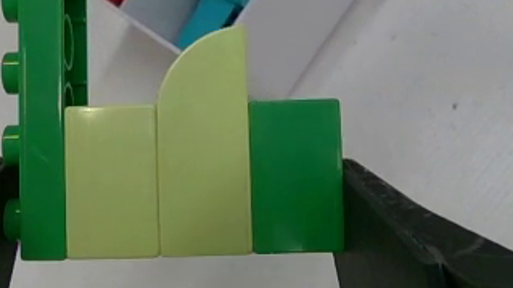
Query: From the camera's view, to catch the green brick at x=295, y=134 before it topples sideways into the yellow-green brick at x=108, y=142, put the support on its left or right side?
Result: Left.
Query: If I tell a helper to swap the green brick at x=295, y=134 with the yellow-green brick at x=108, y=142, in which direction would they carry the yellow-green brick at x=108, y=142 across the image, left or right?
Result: Right.
